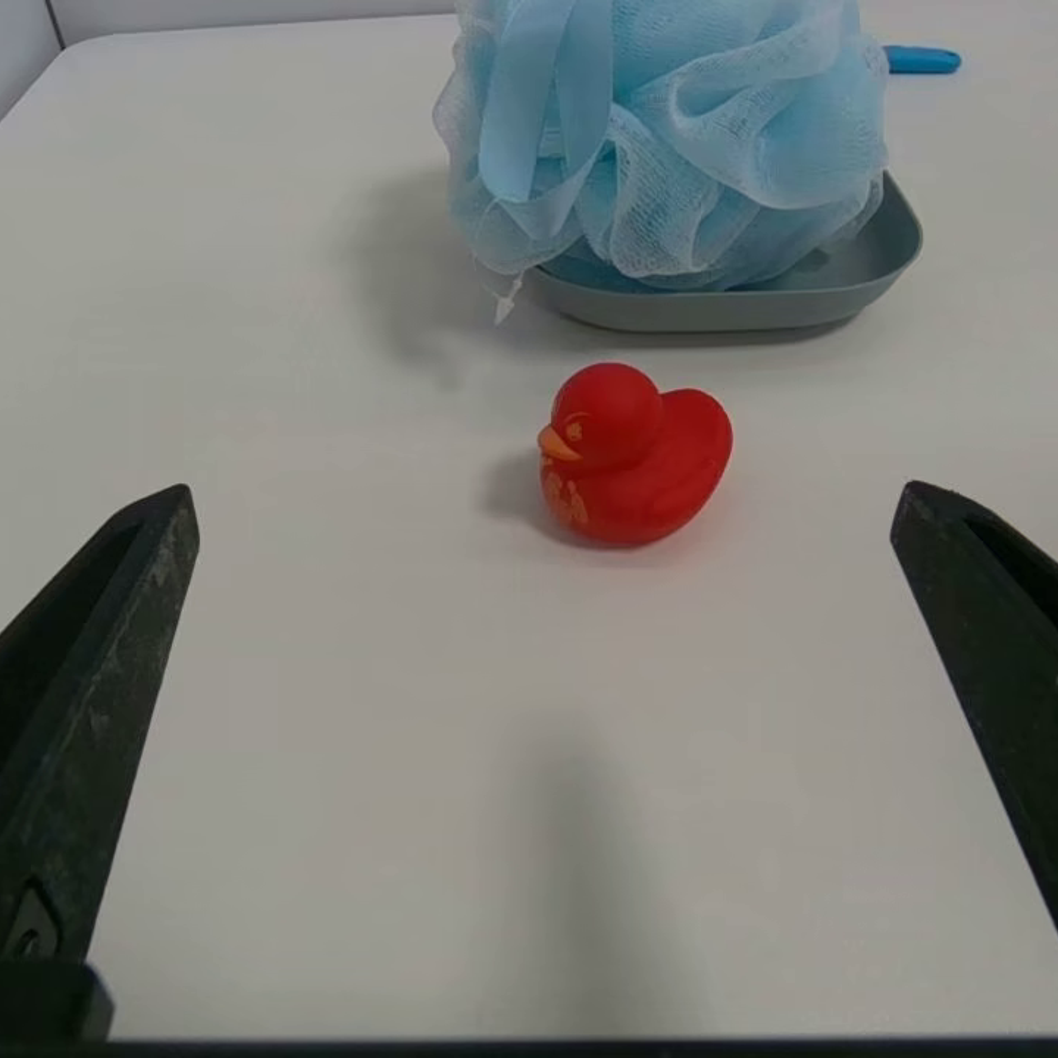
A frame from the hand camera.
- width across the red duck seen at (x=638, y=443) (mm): 44
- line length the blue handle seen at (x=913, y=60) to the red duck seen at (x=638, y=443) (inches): 13.6
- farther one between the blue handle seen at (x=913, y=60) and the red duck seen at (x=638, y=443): blue handle
